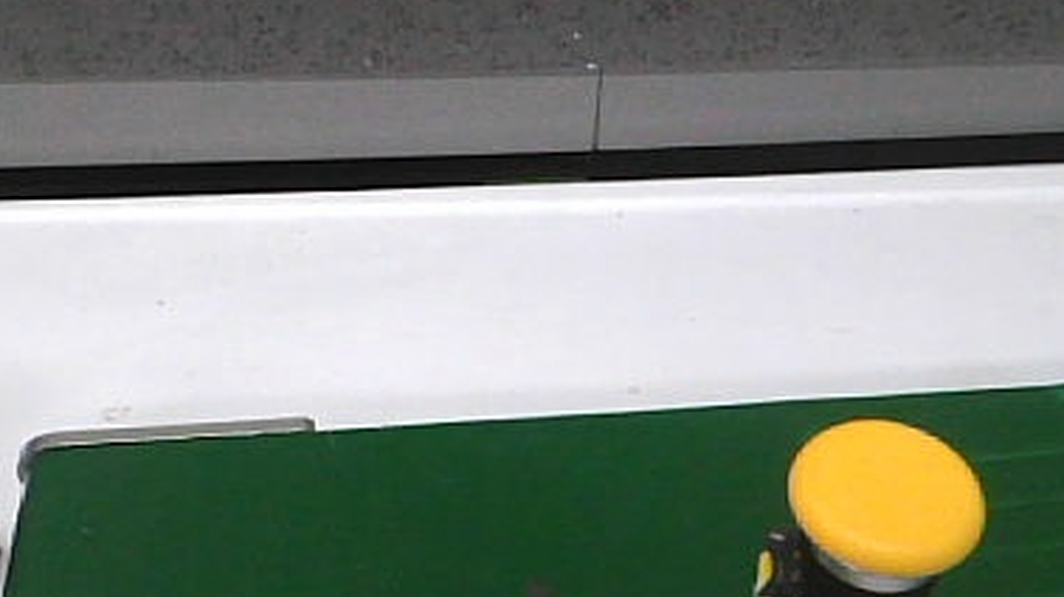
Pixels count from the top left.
The estimated width of the yellow button seen at <888, 497> is 4.0 centimetres.
The estimated depth of the yellow button seen at <888, 497> from the camera is 29.0 centimetres.
